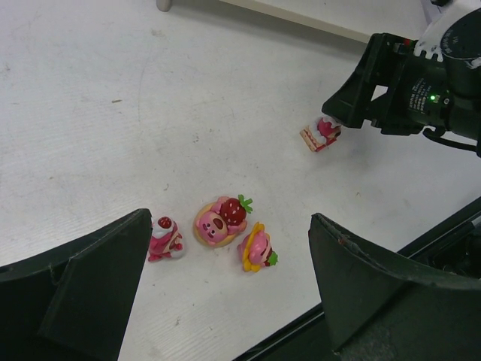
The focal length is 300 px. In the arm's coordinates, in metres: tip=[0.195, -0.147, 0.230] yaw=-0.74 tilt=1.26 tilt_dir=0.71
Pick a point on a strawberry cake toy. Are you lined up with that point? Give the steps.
Strawberry cake toy: at (219, 222)
Going straight down, the gripper lands at: (174, 257)
Error right in the picture ≈ 0.045 m
Error up in the picture ≈ 0.040 m
Picture right, in the arm's axes = (cos(yaw), sin(yaw)) = (cos(-0.74), sin(-0.74)) = (0.738, -0.674)
Picture up, in the arm's axes = (-sin(yaw), cos(yaw)) = (0.674, 0.738)
Move = error right × picture right + error up × picture up = 0.045 × (0.738, -0.674) + 0.040 × (0.674, 0.738) = (0.060, -0.001) m
Target = tip + move = (0.195, -0.147) + (0.060, -0.001) = (0.255, -0.148) m
Distance to move = √(0.060² + (-0.001)²) = 0.060 m
Lined up (within 0.02 m)? 0.060 ≥ 0.02, so no
